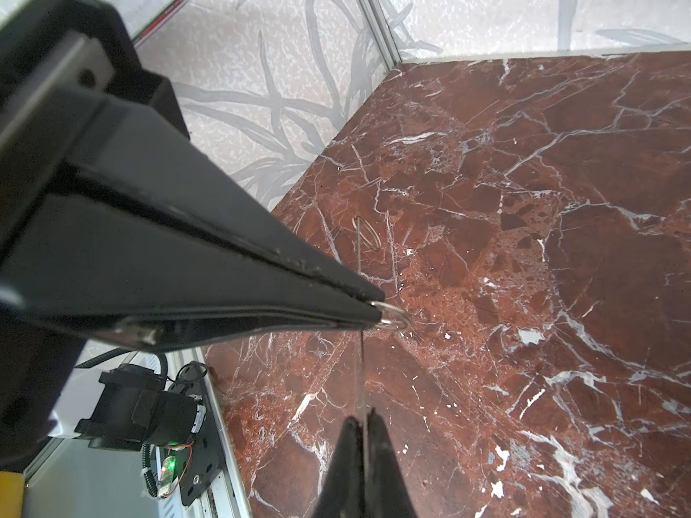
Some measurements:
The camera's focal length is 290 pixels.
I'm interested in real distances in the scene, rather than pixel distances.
What's the as-the-crow-flies distance from point (31, 109) to point (516, 374)? No need to be exact. Answer: 13 inches
What's the as-the-crow-flies distance from point (541, 197) to point (388, 476)? No need to be exact. Answer: 14 inches
closer to camera: point (31, 109) or point (480, 46)? Answer: point (31, 109)
Find the distance between point (516, 374) and the camera. No need to be exact. Answer: 10 inches
Depth estimate for point (430, 218), please. No need to be exact. Answer: 16 inches
Point (388, 476) is less than 5.2 inches from camera, true? Answer: yes
